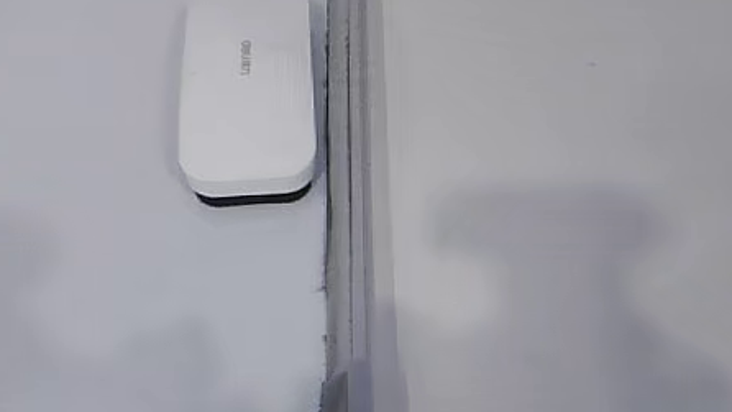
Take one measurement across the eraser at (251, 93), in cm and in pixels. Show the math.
True span ~ 6.1 cm
Endpoints: (179, 97), (314, 91)
Apparent span = sqrt((314 - 179)**2 + (97 - 91)**2) = 135 px
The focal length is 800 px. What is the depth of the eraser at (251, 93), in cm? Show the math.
Depth = focal length * true span / apparent span = 800 * 6.1 / 135 = 36.1 cm
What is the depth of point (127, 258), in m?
0.35
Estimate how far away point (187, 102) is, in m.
0.36
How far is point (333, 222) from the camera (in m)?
0.35
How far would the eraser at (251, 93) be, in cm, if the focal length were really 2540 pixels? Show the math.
Depth = focal length * true span / apparent span = 2540 * 6.1 / 135 = 114.8 cm
